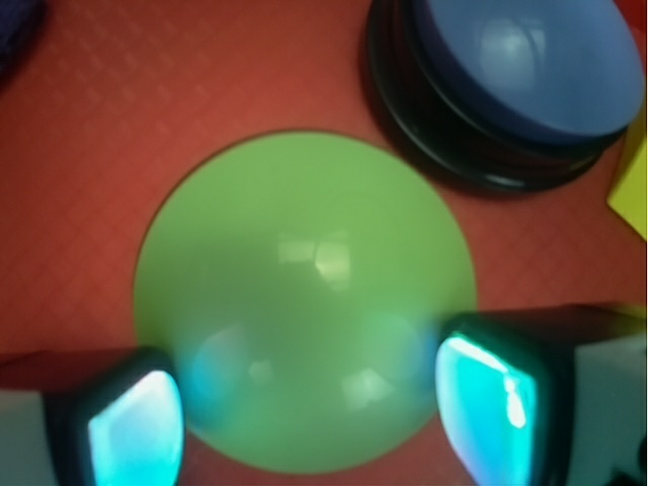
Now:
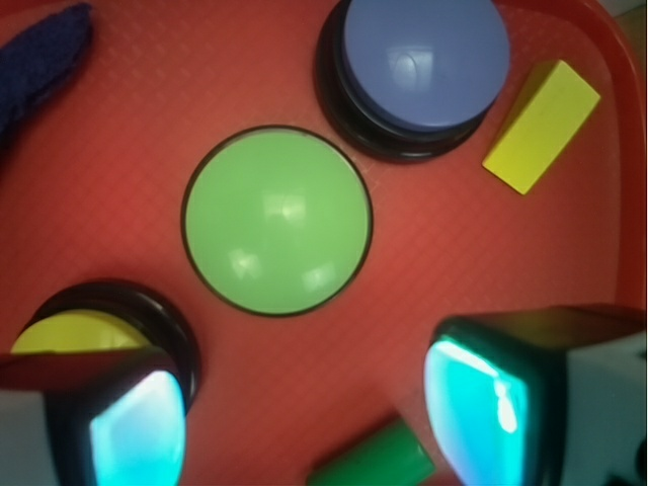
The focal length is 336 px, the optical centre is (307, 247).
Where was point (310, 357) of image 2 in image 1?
out of view
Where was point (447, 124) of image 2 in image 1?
[593, 127]
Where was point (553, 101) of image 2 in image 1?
out of view
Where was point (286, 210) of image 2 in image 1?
[319, 272]
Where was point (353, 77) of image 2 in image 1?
[438, 45]
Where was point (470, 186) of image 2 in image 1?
[593, 235]
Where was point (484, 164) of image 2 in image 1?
[610, 202]
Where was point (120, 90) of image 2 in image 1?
[73, 84]
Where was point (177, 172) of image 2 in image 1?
[143, 204]
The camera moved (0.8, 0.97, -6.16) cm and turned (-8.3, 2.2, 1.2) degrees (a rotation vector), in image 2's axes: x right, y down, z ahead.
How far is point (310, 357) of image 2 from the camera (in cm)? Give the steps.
Same point in image 1: out of view, so can't triangulate
Estimated depth ≈ 16.8 cm
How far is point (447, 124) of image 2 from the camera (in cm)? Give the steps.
Same point in image 1: (593, 127)
Lens distortion: too large to triangulate
Estimated depth ≈ 13.1 cm
